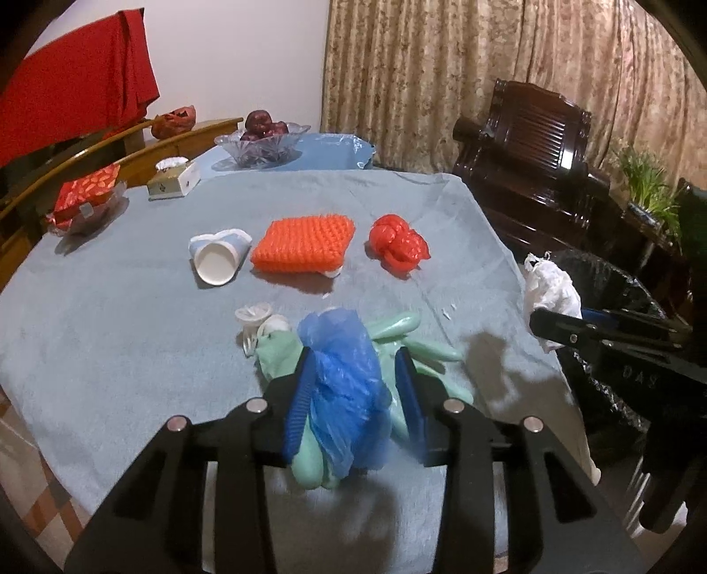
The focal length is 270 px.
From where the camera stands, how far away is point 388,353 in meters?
0.20

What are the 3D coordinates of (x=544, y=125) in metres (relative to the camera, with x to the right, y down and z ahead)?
(1.224, -1.069, 1.206)

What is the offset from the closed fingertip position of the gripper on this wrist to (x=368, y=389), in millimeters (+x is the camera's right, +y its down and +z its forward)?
(6, 16, 2)

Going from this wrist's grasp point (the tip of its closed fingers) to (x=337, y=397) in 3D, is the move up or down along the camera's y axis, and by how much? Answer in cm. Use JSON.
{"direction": "down", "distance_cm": 1.9}

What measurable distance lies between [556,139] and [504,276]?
67.46 inches

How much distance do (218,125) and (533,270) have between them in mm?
1559

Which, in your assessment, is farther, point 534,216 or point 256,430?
point 534,216

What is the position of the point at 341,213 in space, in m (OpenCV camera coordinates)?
(-0.024, -0.122, 0.422)

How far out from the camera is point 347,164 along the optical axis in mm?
677

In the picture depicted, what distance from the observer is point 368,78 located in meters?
1.81

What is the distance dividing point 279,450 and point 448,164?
2.33 m

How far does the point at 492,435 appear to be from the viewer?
0.06 metres

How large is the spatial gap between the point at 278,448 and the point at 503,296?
0.970 ft

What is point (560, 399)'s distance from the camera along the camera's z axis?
0.19m

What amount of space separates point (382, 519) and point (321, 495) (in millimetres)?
44

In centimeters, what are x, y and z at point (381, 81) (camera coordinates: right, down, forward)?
(20.6, -175.4, 179.0)

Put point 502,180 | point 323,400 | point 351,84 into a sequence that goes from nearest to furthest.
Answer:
1. point 323,400
2. point 502,180
3. point 351,84

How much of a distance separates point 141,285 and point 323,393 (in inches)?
12.64

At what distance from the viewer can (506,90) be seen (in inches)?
48.30

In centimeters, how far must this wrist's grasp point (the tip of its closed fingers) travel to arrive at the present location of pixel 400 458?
9.5

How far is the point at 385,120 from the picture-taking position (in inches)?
78.81

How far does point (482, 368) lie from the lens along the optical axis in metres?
0.22

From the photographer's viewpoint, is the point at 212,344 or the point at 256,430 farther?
the point at 212,344

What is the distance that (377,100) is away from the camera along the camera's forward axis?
1915mm

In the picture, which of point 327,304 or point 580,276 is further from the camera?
point 580,276

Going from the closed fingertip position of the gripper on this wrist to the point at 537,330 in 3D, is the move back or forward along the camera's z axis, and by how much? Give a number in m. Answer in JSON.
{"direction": "forward", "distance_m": 0.020}

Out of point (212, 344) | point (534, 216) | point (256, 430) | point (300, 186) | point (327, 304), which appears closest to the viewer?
point (256, 430)
